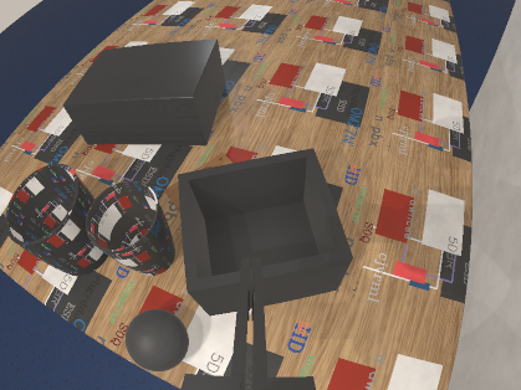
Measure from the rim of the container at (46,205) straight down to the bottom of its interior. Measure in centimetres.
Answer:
9
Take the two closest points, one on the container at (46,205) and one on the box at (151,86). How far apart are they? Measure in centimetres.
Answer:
11
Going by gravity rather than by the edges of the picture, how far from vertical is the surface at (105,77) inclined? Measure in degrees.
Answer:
90
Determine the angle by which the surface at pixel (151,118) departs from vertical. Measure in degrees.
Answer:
0
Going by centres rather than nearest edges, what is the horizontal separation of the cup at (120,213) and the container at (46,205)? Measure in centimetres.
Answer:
10
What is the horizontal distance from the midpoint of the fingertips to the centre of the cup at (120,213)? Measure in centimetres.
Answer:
14
